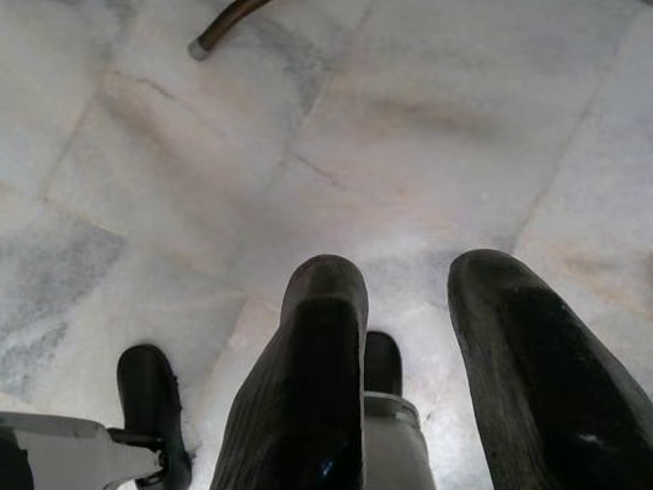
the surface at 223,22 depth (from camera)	24.1 in
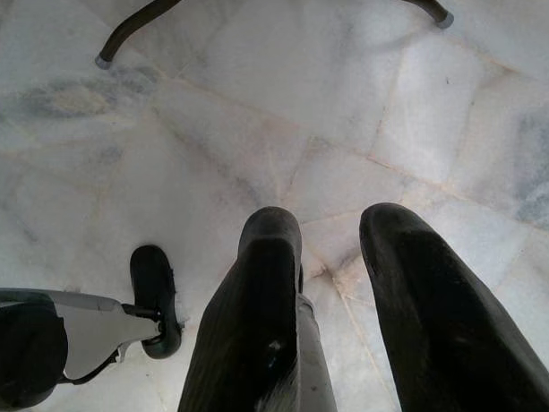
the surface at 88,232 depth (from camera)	25.6 in
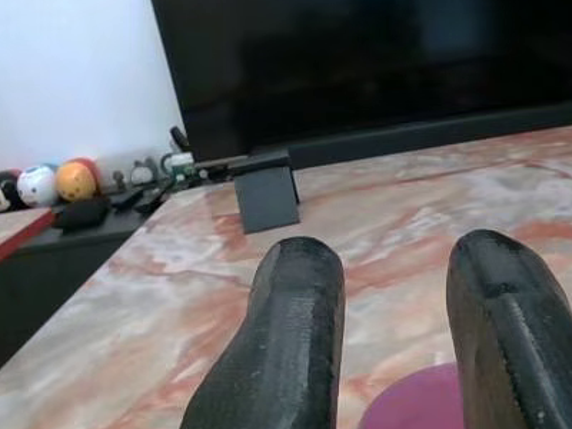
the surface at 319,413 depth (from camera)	2.5 in
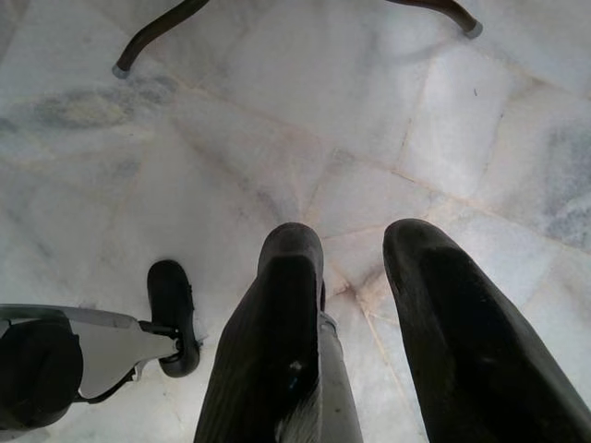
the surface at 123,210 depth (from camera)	25.6 in
